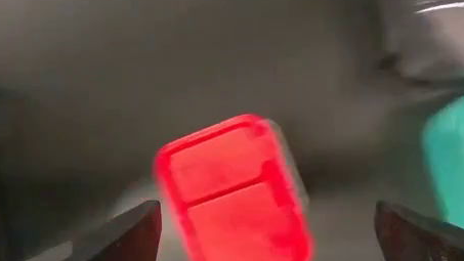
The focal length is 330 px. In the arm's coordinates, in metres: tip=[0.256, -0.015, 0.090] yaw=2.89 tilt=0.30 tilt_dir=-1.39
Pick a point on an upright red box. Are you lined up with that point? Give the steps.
Upright red box: at (232, 204)
Going straight down, the gripper lands at: (272, 200)
Gap right in the image ≈ -0.016 m
Gap up in the image ≈ -0.002 m
Image right, in the arm's axes = (cos(yaw), sin(yaw)) = (cos(2.89), sin(2.89)) = (-0.969, 0.249)
Image up, in the arm's axes = (-sin(yaw), cos(yaw)) = (-0.249, -0.969)
Move = gap right × image right + gap up × image up = -0.016 × (-0.969, 0.249) + (-0.002) × (-0.249, -0.969) = (0.016, -0.002) m
Target = tip + move = (0.256, -0.015) + (0.016, -0.002) = (0.272, -0.017) m
Length of the move = √(0.016² + (-0.002)²) = 0.016 m
Lined up (within 0.02 m)? 0.016 < 0.02, so yes
